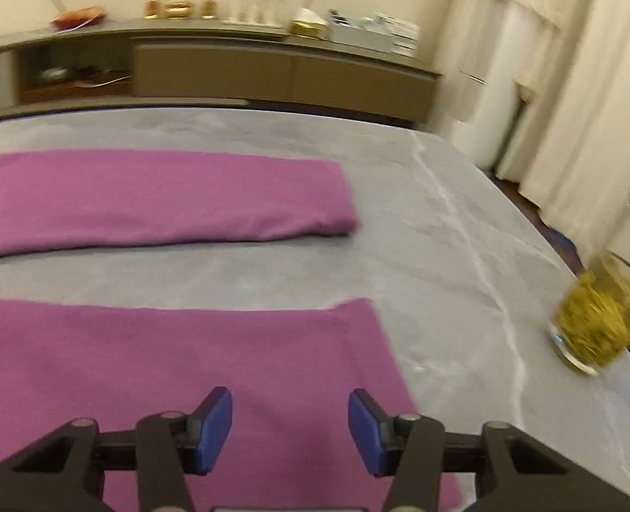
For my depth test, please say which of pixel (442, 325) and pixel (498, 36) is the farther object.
Pixel (498, 36) lies farther out.
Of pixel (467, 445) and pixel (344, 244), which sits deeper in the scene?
The more distant is pixel (344, 244).
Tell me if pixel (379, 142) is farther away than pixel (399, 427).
yes
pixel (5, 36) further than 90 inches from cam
no
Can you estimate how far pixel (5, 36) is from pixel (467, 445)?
That's roughly 81.3 inches.
